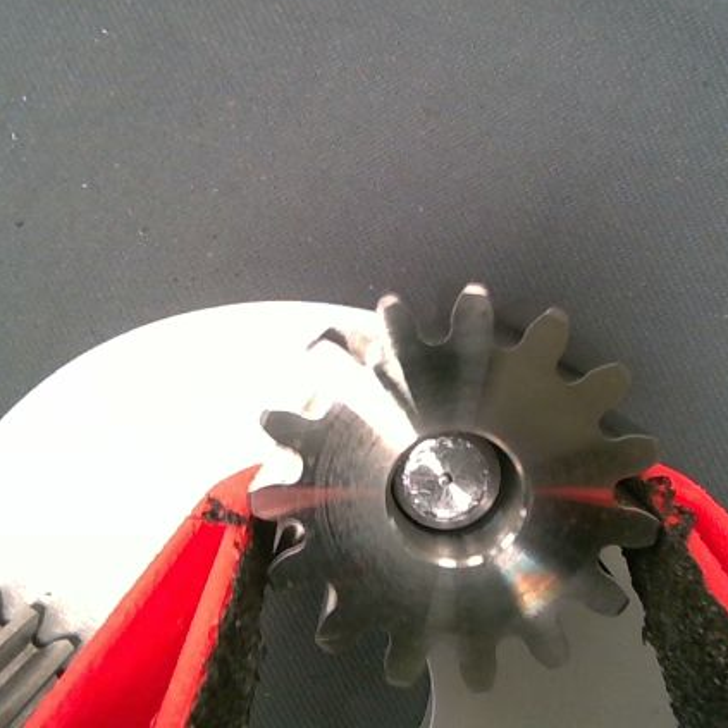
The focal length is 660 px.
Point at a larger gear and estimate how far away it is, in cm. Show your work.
Pixel: (477, 577)
Opposite edges: (255, 492), (616, 484)
Apparent size = sqrt((616 - 255)**2 + (492 - 484)**2) = 361 px
Actual size ~ 4.2 cm
Distance from the camera = focal length * actual size / apparent size = 660 * 4.2 / 361 = 7.7 cm
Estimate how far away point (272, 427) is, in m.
0.076
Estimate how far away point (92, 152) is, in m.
0.115
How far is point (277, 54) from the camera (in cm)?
11.3
